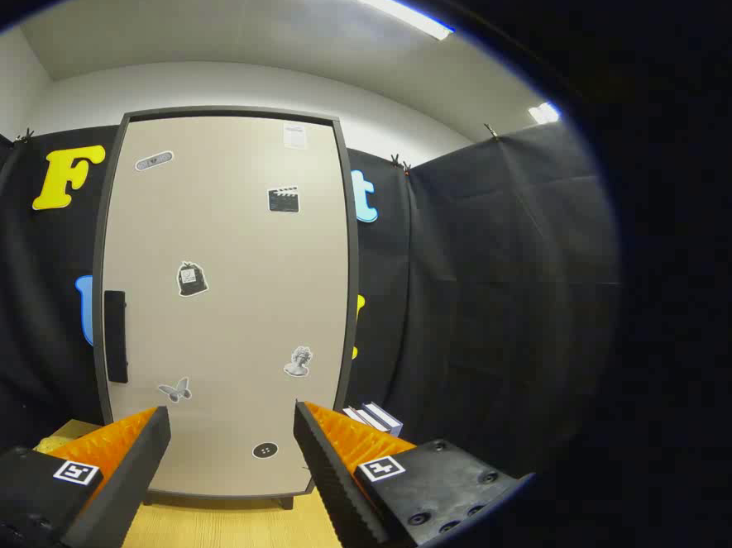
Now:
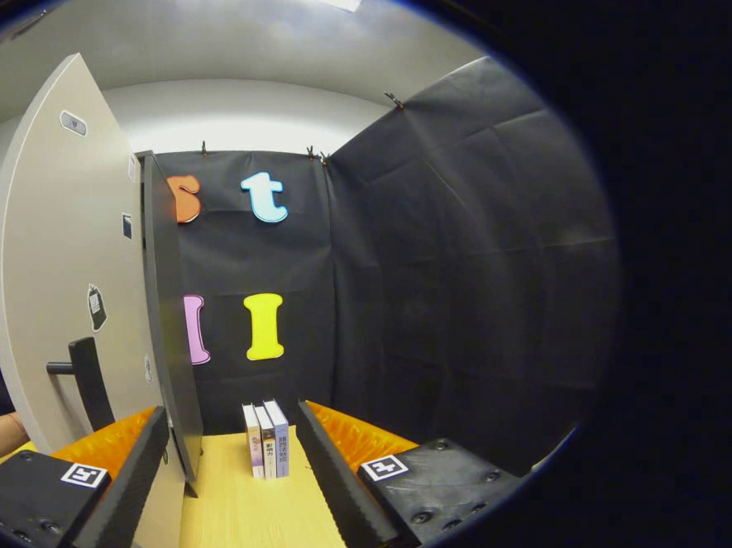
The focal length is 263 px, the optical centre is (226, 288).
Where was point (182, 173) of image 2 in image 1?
hidden
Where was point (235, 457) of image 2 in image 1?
hidden
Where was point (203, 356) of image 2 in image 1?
hidden
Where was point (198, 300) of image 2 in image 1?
hidden
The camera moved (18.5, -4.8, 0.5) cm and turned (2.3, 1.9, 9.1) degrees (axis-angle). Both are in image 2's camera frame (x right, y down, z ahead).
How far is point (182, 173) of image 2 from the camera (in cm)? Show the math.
Same point in image 1: hidden, so can't triangulate
Depth by eye ≈ 108.3 cm
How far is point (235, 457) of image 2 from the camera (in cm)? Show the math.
Same point in image 1: hidden, so can't triangulate
Depth by eye ≈ 64.4 cm
